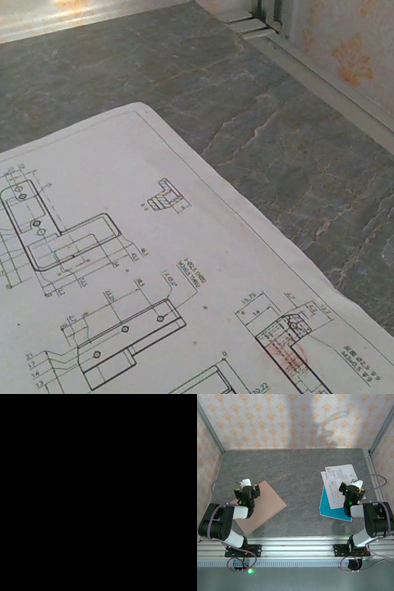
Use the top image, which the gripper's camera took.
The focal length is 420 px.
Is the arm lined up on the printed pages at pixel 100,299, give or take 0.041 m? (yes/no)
no
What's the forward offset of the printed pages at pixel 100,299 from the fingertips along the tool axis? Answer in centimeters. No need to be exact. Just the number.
9
